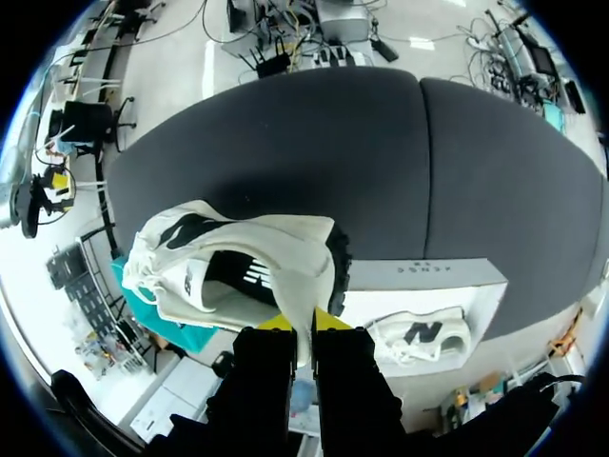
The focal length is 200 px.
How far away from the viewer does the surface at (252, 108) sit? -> Close to 350 millimeters.
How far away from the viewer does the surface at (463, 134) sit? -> Close to 263 millimeters.
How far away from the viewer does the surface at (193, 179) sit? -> Close to 442 millimeters.
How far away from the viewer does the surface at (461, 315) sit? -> Close to 354 millimeters.
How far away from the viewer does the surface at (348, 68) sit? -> Close to 280 millimeters.
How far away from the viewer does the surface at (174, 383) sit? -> Close to 1968 millimeters.
